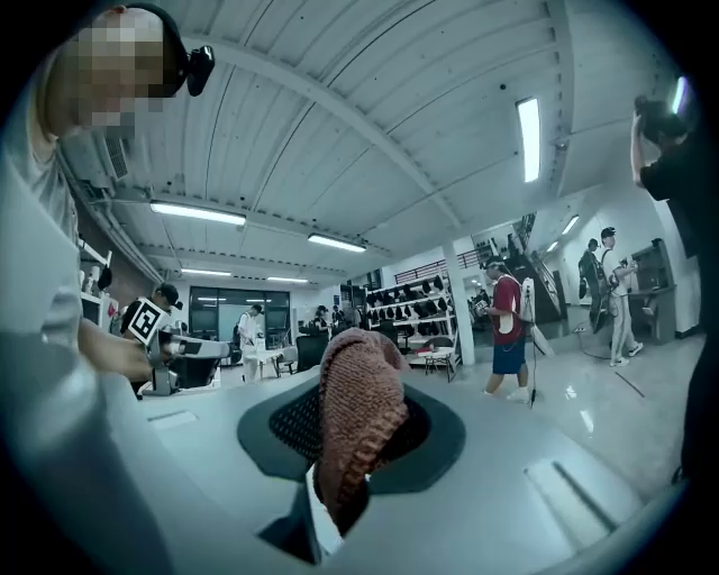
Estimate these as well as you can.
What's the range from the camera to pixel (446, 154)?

Looks like 160.0 centimetres.

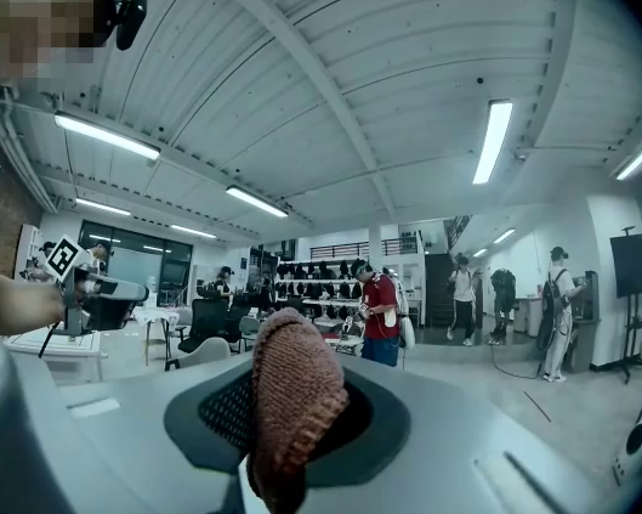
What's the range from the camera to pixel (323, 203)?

Looks like 352.8 centimetres.

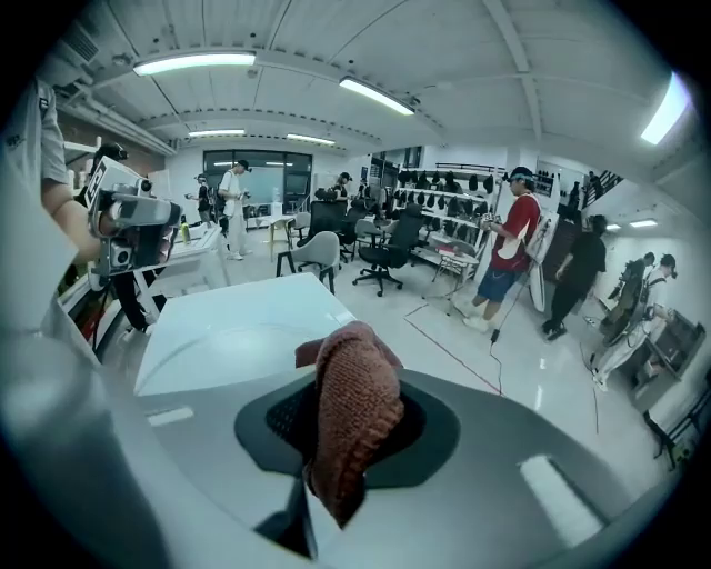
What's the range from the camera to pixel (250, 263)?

Looks like 256.4 centimetres.

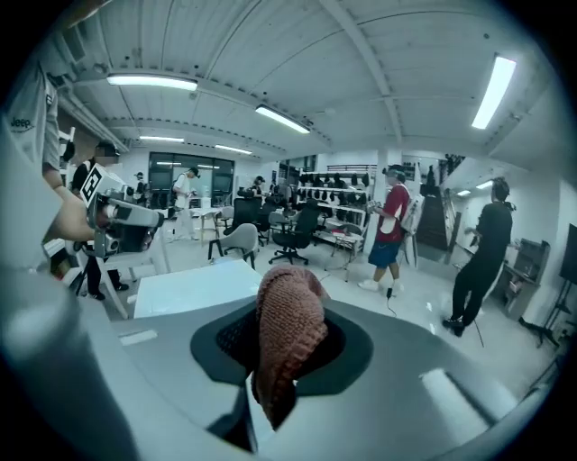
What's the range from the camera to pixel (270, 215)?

Looks like 292.5 centimetres.

